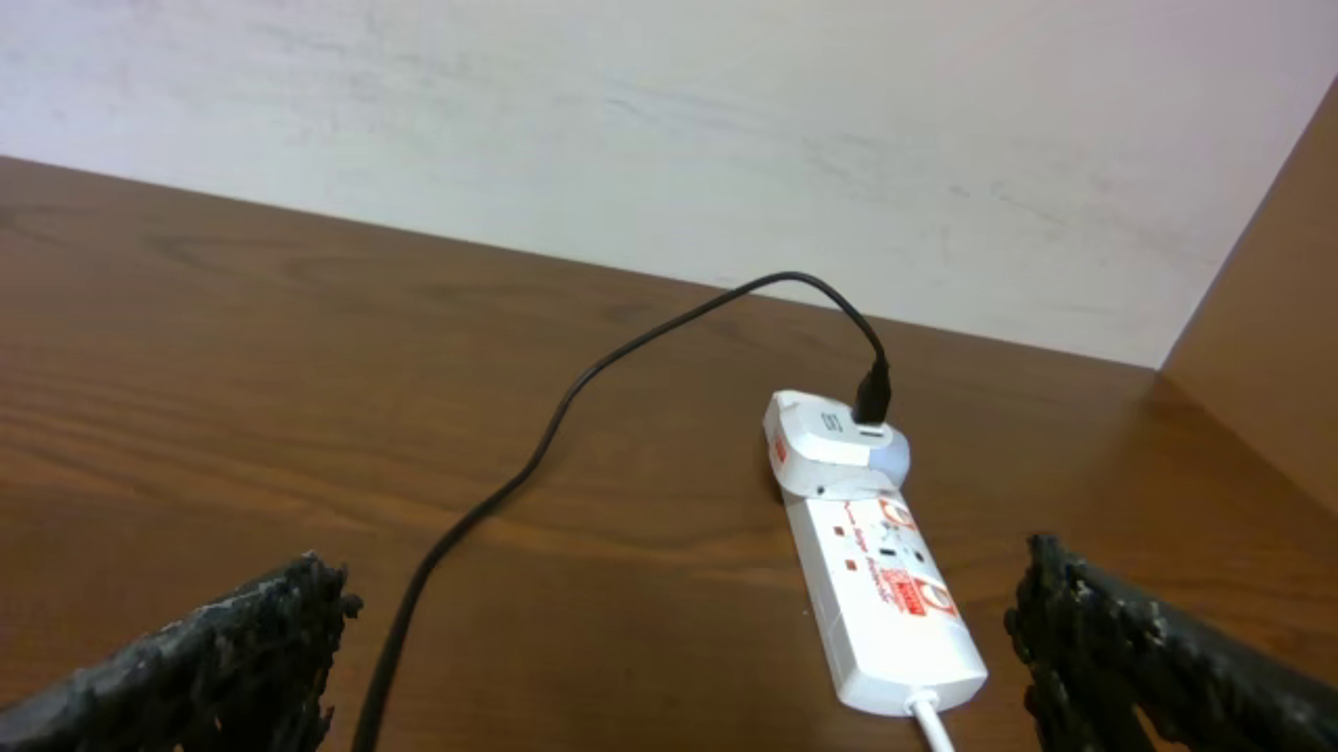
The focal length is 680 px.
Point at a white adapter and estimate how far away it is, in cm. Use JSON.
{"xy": [824, 435], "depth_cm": 34.4}
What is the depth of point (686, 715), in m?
0.257
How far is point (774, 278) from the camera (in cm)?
60.1
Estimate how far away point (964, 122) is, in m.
0.560
